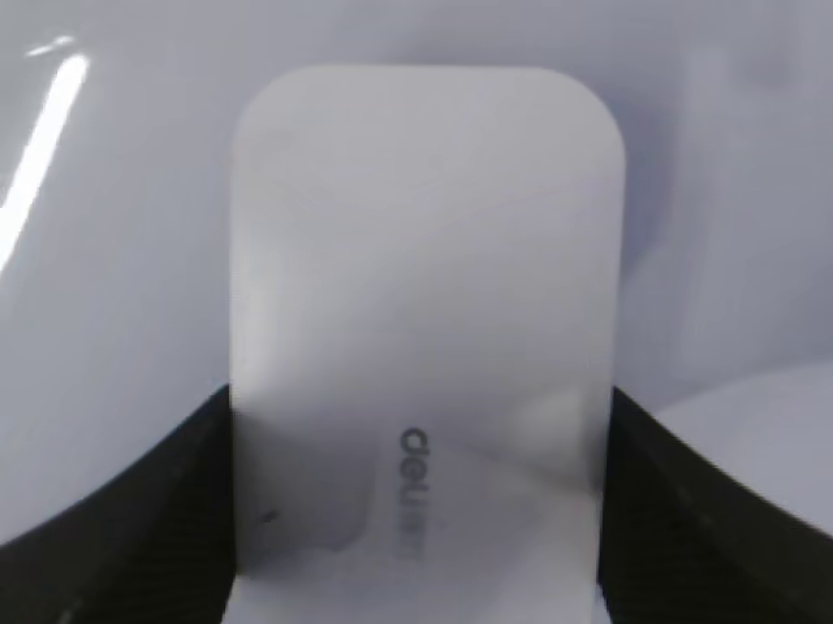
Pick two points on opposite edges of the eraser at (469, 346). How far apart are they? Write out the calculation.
Actual size ~ 5.8 cm
Edges: (231, 343), (612, 349)
Size in pixels = sqrt((612 - 231)**2 + (349 - 343)**2) = 381 px
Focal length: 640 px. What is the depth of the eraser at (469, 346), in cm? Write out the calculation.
Distance from the camera = focal length * actual size / size in pixels = 640 * 5.8 / 381 = 9.7 cm
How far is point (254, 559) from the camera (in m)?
0.10
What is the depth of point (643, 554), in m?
0.09
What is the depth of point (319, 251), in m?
0.10
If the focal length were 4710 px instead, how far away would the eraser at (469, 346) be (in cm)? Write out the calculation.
Distance from the camera = focal length * actual size / size in pixels = 4710 * 5.8 / 381 = 71.7 cm
